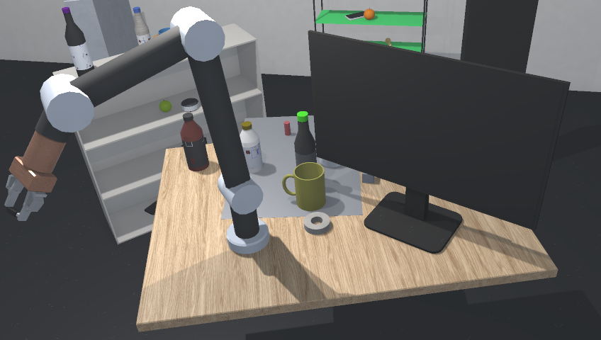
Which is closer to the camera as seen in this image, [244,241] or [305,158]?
[244,241]

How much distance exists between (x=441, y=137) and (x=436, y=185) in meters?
0.138

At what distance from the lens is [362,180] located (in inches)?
63.70

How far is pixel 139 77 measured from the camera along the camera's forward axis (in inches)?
42.22

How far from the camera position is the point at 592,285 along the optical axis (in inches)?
93.81

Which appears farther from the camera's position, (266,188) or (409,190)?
(266,188)

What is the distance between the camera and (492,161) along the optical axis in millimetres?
1222

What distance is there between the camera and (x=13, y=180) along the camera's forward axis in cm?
111.8

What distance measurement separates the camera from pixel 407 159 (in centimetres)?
136.2

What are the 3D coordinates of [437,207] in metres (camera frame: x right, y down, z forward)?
(0.370, 0.100, 1.495)

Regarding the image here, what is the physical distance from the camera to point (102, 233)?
2.897 meters

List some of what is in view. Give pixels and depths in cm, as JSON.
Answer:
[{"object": "mug", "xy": [308, 189], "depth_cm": 149.1}, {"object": "bottle", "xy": [193, 144], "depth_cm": 167.3}]

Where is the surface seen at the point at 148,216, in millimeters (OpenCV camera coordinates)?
(-815, 249, 2971)

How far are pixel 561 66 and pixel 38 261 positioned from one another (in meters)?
3.360

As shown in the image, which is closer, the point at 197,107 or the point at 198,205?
the point at 198,205

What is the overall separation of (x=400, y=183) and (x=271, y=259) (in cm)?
38.3

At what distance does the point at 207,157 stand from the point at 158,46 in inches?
27.54

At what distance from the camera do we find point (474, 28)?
2.516m
